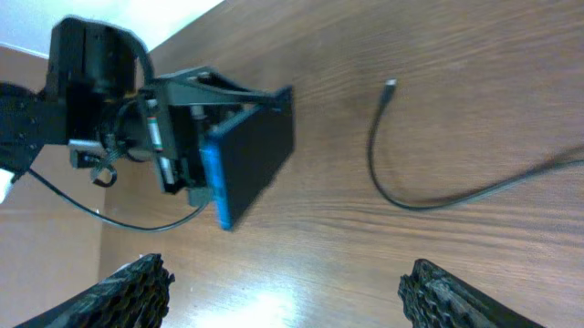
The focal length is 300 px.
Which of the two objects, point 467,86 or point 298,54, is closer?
point 467,86

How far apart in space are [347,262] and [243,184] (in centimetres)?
18.9

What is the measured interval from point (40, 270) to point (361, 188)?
2.800 ft

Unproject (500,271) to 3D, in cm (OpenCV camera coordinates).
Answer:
(18.1, 9.3, 25.1)

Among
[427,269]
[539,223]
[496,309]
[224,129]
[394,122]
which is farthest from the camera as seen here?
[394,122]

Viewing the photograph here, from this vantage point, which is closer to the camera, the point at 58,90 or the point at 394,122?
the point at 58,90

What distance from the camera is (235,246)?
0.471 meters

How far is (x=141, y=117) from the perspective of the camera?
25.9 centimetres

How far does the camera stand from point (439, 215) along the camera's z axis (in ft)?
0.939

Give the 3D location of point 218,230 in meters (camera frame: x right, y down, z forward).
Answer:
(-0.120, 0.115, 0.503)

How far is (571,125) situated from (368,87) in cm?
18.6

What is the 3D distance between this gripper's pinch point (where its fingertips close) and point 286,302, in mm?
338

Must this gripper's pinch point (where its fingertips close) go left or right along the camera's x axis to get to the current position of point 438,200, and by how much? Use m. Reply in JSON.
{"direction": "right", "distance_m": 0.146}

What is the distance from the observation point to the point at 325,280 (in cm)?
36.1

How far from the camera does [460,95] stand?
0.286 metres

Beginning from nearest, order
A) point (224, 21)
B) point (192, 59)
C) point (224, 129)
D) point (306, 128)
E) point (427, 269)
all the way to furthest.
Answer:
point (427, 269), point (224, 129), point (306, 128), point (224, 21), point (192, 59)

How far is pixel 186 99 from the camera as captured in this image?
23.4 cm

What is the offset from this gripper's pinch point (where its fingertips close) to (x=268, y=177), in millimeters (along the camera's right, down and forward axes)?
(-18, -22, 168)

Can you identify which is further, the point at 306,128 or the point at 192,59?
the point at 192,59

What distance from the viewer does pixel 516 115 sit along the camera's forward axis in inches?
10.05

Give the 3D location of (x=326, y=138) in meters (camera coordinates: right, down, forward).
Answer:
(0.047, -0.032, 0.382)

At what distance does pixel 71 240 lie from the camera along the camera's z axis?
2.598 feet

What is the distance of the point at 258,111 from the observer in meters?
0.236

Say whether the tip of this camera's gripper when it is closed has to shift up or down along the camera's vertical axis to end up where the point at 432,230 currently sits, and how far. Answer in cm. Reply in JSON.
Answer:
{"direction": "down", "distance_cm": 3.1}

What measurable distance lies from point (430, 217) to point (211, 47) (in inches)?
19.66

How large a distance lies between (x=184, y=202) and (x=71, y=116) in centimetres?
33.9

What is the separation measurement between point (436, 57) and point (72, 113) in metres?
0.355
